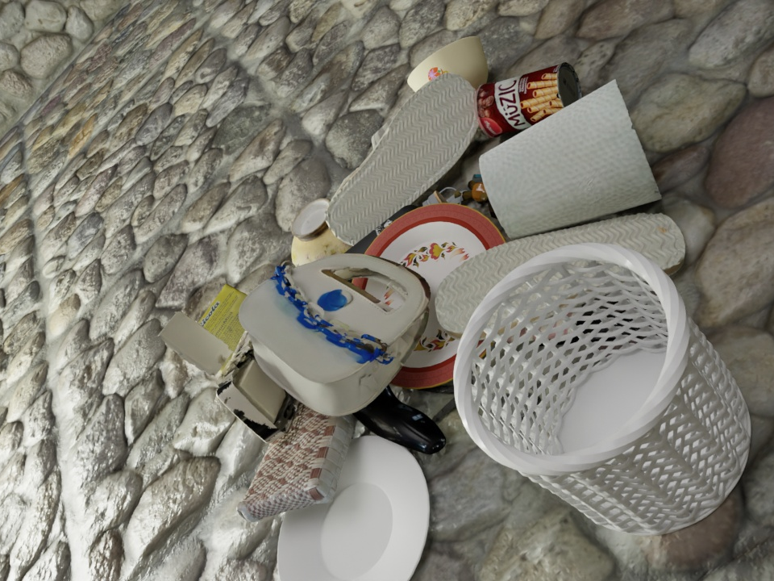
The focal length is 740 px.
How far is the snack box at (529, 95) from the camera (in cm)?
95.1
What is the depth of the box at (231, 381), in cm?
89.0
